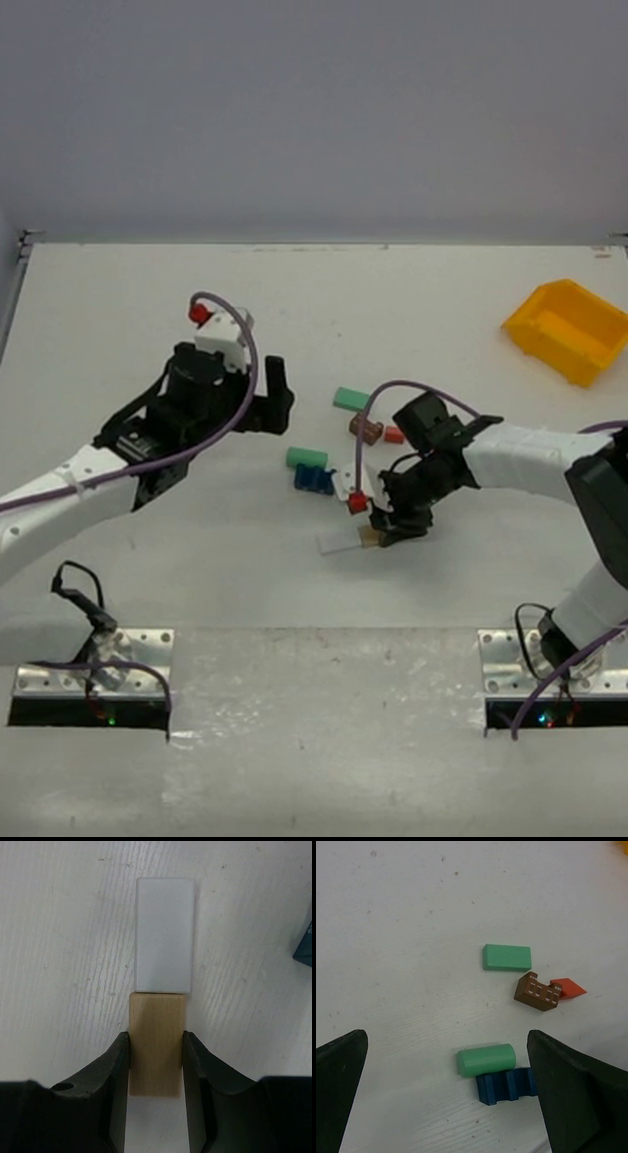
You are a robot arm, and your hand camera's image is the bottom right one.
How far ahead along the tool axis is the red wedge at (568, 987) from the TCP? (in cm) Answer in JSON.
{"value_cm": 15.5}
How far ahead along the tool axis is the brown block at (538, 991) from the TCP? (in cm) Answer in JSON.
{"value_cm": 13.6}
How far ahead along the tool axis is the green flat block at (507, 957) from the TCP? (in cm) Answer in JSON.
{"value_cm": 18.1}
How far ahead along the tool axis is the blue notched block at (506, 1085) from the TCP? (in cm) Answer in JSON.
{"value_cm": 4.2}
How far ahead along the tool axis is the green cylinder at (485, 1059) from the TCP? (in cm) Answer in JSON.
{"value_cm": 6.3}
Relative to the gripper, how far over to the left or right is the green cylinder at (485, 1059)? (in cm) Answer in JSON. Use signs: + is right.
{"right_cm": 3.6}
